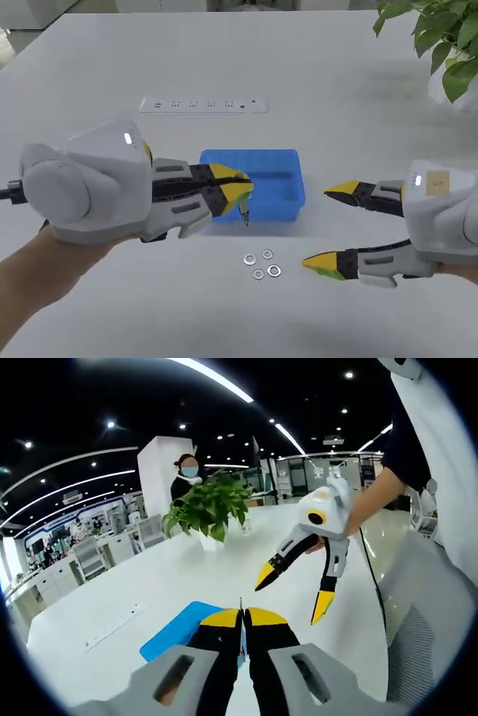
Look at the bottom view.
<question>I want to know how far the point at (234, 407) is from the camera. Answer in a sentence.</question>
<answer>I'd estimate 2.41 m.</answer>
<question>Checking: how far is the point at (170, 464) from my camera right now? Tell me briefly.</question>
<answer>2.82 m.</answer>
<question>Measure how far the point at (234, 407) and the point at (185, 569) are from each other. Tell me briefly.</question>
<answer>About 3.35 m apart.</answer>
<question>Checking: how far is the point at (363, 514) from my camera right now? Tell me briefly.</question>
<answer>Estimated at 0.21 m.</answer>
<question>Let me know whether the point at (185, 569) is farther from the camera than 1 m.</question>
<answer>No.</answer>
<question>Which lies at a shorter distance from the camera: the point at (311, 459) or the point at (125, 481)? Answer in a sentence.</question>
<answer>The point at (125, 481) is closer to the camera.</answer>
